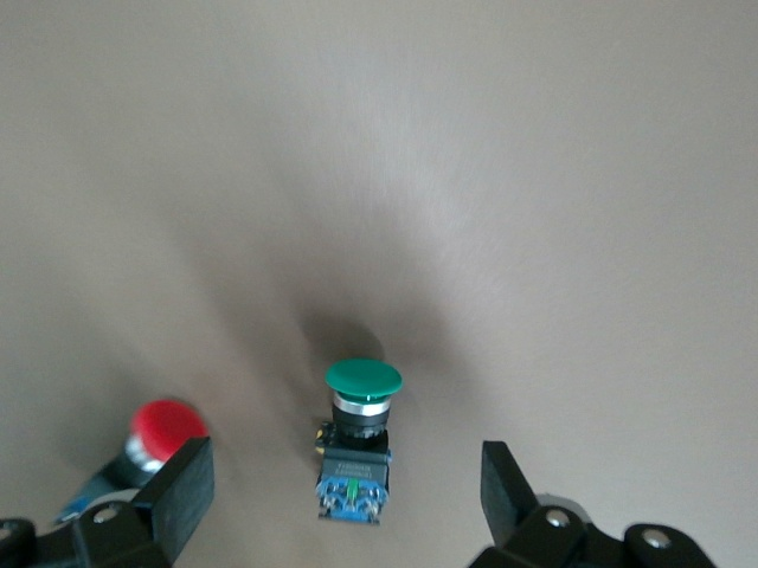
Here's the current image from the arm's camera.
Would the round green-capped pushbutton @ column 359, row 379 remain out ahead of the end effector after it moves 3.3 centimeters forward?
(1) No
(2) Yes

2

